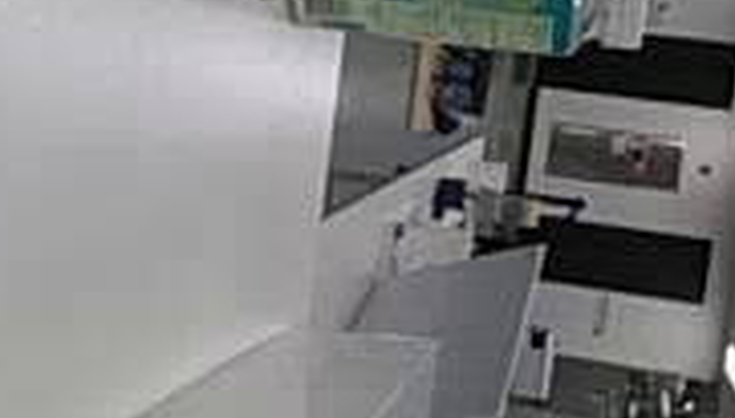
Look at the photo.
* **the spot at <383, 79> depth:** 4.342 meters
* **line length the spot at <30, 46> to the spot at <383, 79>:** 4.120 meters
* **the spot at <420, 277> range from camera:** 1.194 meters
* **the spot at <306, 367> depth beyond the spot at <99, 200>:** 0.135 meters
